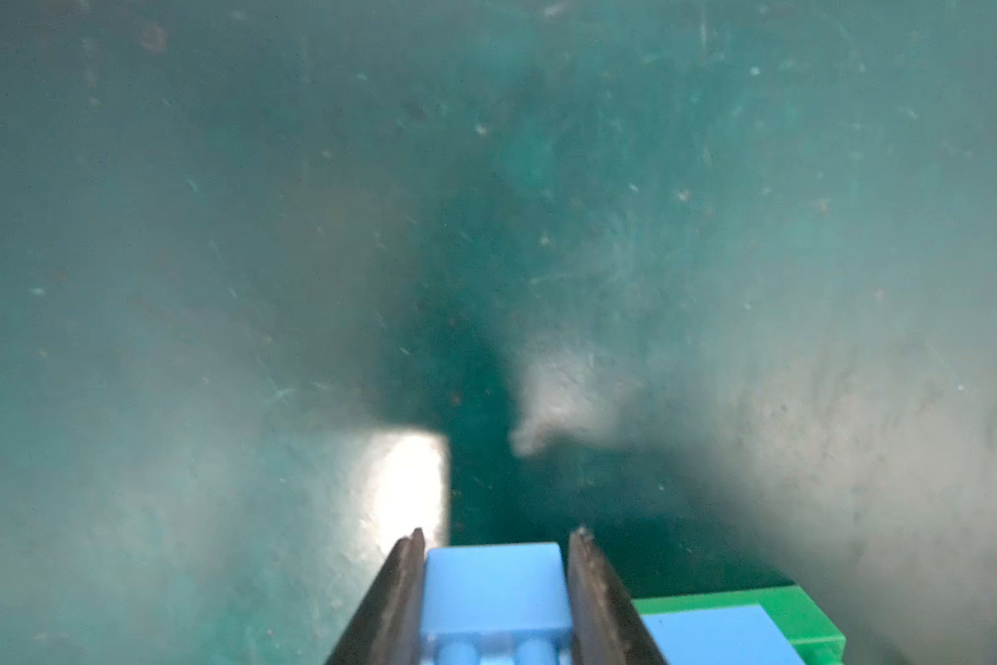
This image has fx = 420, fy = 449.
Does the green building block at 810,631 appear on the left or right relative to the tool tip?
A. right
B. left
A. right
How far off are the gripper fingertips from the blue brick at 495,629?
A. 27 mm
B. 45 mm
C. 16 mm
C. 16 mm
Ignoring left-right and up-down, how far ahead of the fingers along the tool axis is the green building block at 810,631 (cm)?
1.2 cm
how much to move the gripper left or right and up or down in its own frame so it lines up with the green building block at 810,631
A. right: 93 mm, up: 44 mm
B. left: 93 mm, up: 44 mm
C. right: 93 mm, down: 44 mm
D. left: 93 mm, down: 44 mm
C. right: 93 mm, down: 44 mm
